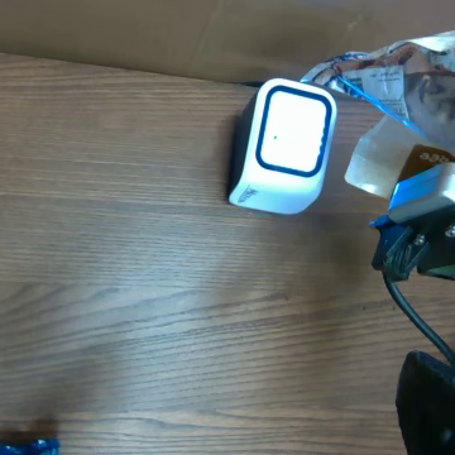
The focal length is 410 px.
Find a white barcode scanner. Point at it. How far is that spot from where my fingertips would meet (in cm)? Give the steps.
Where the fingertips would meet: pixel (173, 373), depth ≈ 9.5 cm
White barcode scanner: pixel (286, 121), depth ≈ 41.6 cm
Forward = object depth - fingertip depth = 41.6 - 9.5 = 32.1 cm
Right of the fingertips ≈ 11.1 cm
Down from the fingertips ≈ -14.2 cm
Straight-line distance = sqrt(forward^2 + right^2 + down^2) = sqrt(32.1^2 + 11.1^2 + (-14.2)^2) = 36.8 cm
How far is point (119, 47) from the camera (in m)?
0.456
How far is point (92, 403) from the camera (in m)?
0.389
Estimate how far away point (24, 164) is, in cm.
43.0
